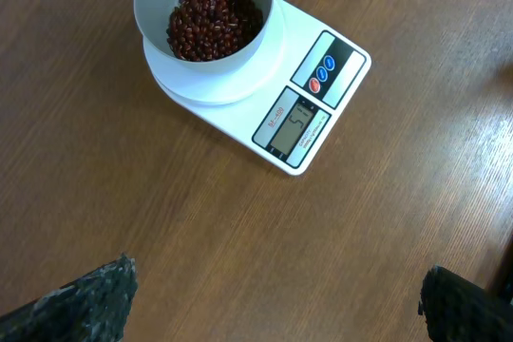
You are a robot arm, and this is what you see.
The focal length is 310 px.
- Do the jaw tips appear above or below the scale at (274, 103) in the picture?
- Below.
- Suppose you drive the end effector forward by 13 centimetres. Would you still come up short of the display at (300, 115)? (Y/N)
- Y.
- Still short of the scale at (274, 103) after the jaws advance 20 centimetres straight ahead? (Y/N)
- Y.
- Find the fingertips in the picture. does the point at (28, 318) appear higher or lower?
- Lower.
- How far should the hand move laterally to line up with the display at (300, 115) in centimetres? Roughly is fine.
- Right by 2 centimetres.
